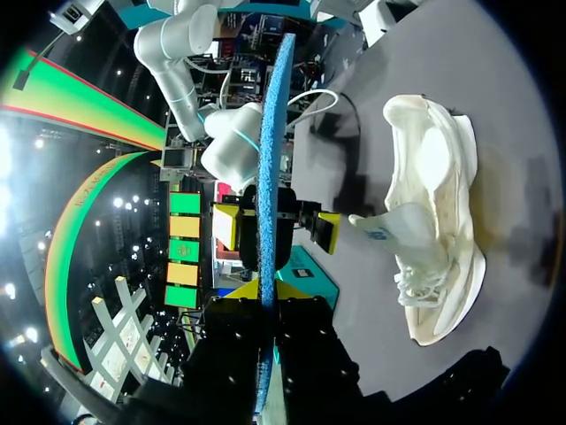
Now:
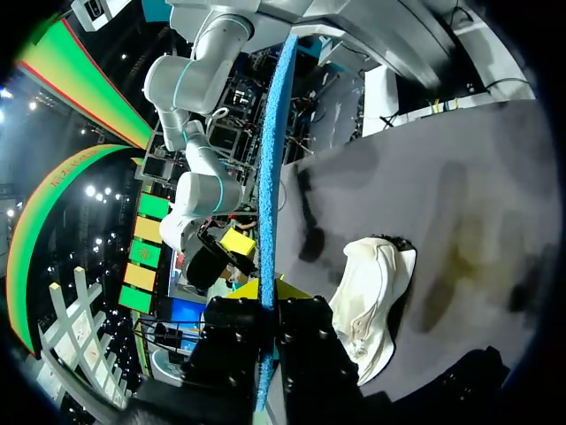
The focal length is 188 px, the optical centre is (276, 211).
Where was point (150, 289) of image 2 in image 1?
[195, 283]
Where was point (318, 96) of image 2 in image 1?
[324, 58]
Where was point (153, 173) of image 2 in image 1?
[174, 164]
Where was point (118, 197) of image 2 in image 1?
[147, 202]
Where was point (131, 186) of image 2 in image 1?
[158, 189]
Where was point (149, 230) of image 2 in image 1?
[185, 227]
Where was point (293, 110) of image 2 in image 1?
[301, 76]
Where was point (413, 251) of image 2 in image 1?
[466, 118]
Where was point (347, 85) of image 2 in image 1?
[348, 40]
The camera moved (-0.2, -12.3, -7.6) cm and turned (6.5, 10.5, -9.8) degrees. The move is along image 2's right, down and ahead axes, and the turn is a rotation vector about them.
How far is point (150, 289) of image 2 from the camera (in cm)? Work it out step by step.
In image 1: (195, 283)
Lens distortion: too large to triangulate
Depth by eye ~ 586.4 cm
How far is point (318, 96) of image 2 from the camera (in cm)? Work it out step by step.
In image 1: (324, 58)
Lens distortion: too large to triangulate
Depth by eye ~ 252.3 cm
